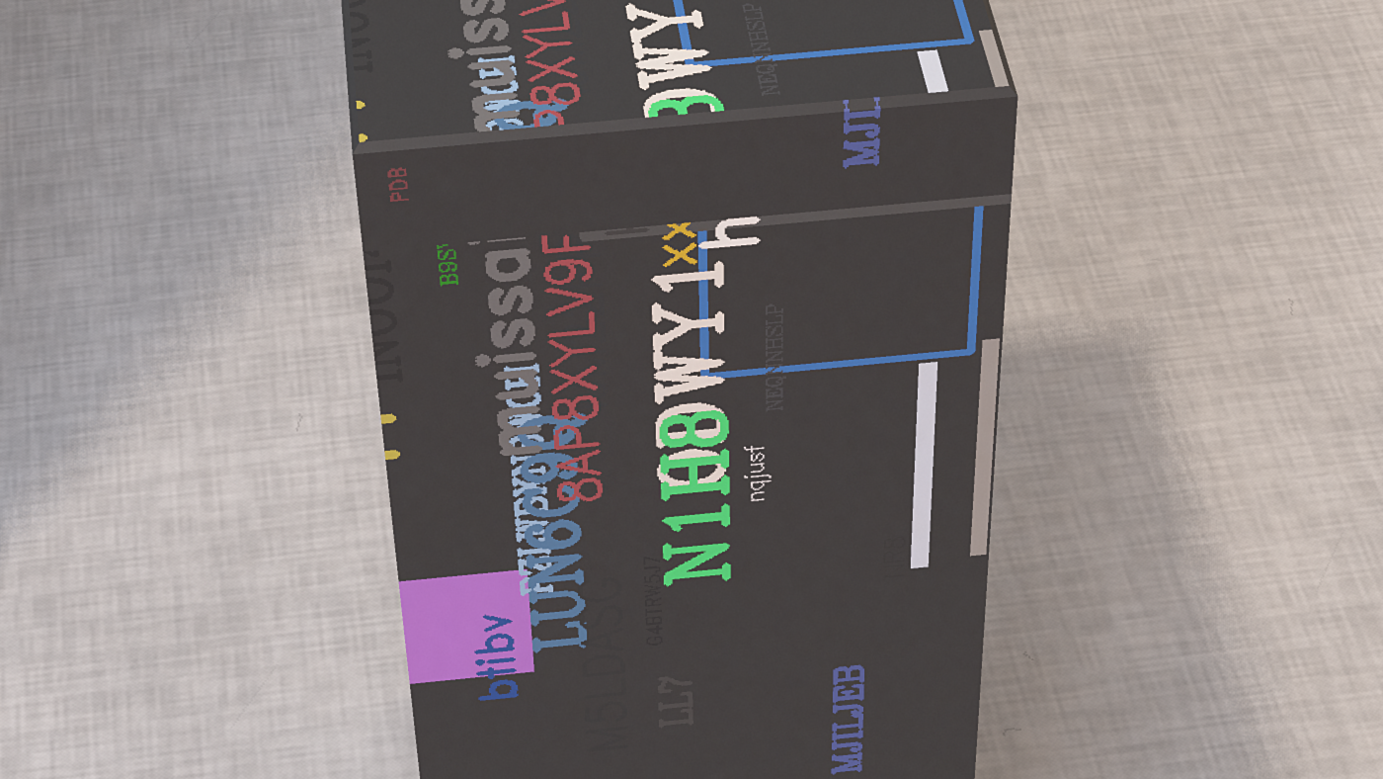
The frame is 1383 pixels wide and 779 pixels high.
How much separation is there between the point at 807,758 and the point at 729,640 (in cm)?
2.4

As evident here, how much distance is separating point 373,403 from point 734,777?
0.184 meters

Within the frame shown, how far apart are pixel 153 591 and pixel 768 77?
9.08 inches

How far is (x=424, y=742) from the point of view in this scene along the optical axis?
0.390m

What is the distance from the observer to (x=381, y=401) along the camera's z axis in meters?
0.353

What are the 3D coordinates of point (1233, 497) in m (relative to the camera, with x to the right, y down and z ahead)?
(0.088, 0.018, 0.550)

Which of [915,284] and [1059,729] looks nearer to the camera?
[915,284]

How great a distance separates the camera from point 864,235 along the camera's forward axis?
34.5 cm

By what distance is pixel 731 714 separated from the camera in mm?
393

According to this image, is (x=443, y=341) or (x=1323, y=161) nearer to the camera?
(x=443, y=341)

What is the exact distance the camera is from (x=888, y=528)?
0.375 m

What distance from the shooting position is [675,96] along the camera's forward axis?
13.19 inches

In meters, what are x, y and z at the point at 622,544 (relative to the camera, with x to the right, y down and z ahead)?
(-0.008, 0.017, 0.372)

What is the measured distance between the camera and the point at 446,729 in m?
0.389

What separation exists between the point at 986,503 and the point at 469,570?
0.057m

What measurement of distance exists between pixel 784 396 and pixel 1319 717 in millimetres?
184

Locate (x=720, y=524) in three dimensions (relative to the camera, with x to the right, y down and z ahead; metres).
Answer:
(0.003, 0.015, 0.372)

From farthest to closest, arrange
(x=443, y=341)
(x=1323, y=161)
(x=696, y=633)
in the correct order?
(x=1323, y=161), (x=696, y=633), (x=443, y=341)

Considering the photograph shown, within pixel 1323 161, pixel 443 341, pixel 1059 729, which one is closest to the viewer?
pixel 443 341

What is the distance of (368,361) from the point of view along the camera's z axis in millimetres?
577

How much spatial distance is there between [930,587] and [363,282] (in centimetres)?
22.9

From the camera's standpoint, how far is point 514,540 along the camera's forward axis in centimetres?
36.9
